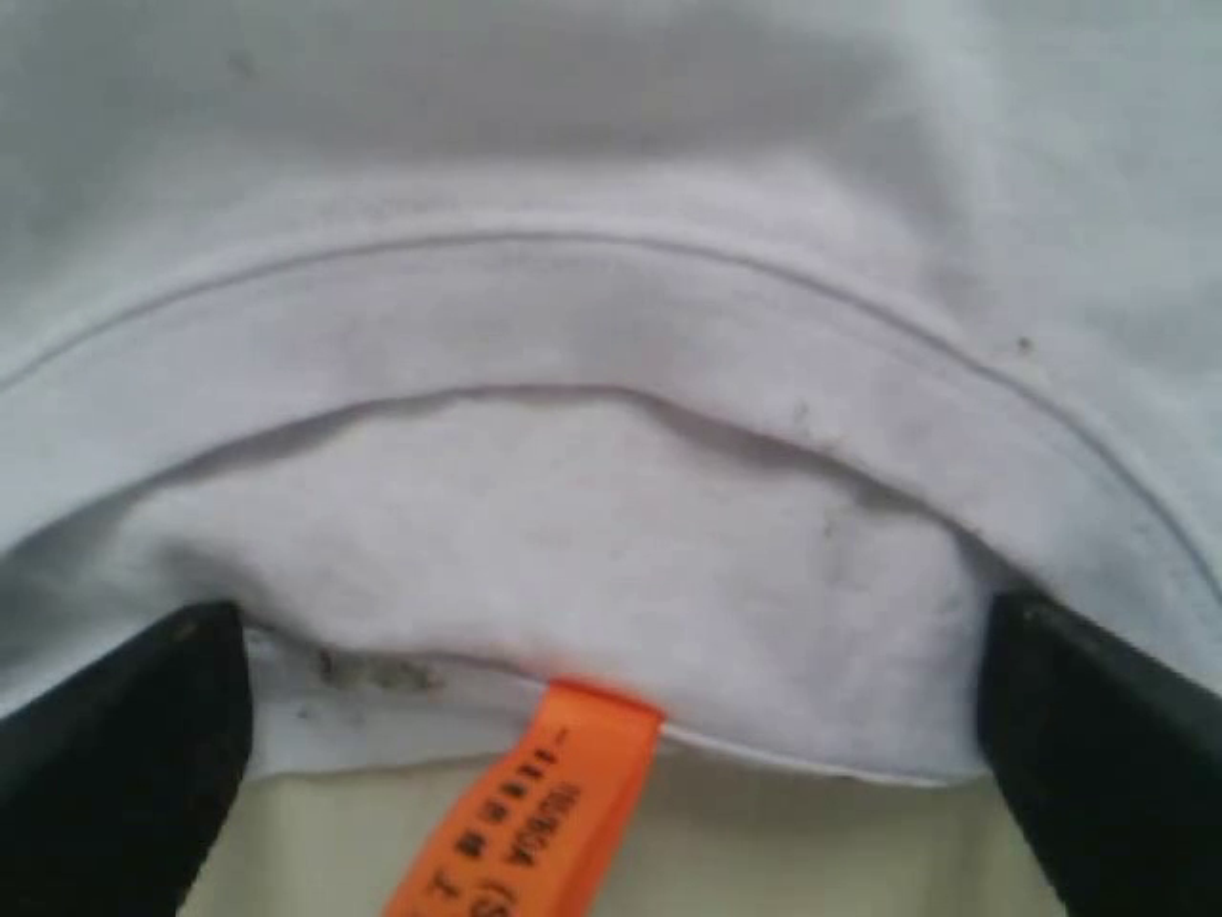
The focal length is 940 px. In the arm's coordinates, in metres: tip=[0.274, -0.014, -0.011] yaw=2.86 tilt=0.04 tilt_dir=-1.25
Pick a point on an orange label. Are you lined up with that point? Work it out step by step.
Orange label: at (516, 812)
Going straight down, the gripper lands at: (620, 666)
Gap right in the picture ≈ -0.010 m
Gap up in the picture ≈ 0.003 m
Picture right, in the arm's axes = (cos(yaw), sin(yaw)) = (cos(2.86), sin(2.86)) = (-0.961, 0.278)
Picture up, in the arm's axes = (-sin(yaw), cos(yaw)) = (-0.278, -0.961)
Move = gap right * picture right + gap up * picture up = -0.010 * (-0.961, 0.278) + 0.003 * (-0.278, -0.961) = (0.009, -0.006) m
Goal = tip + move = (0.274, -0.014) + (0.009, -0.006) = (0.283, -0.020) m
Distance to move = sqrt(0.009^2 + (-0.006)^2) = 0.011 m
Lined up (within 0.02 m)? 0.011 < 0.02, so yes
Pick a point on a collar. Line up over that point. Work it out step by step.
Collar: at (573, 306)
Going straight down, the gripper lands at: (620, 666)
Gap right in the picture ≈ -0.007 m
Gap up in the picture ≈ 0.045 m
Picture right, in the arm's axes = (cos(yaw), sin(yaw)) = (cos(2.86), sin(2.86)) = (-0.961, 0.278)
Picture up, in the arm's axes = (-sin(yaw), cos(yaw)) = (-0.278, -0.961)
Move = gap right * picture right + gap up * picture up = -0.007 * (-0.961, 0.278) + 0.045 * (-0.278, -0.961) = (-0.006, -0.045) m
Goal = tip + move = (0.274, -0.014) + (-0.006, -0.045) = (0.268, -0.059) m
Distance to move = sqrt((-0.006)^2 + (-0.045)^2) = 0.045 m
Lined up already (within 0.02 m)? 0.045 >= 0.02, so no
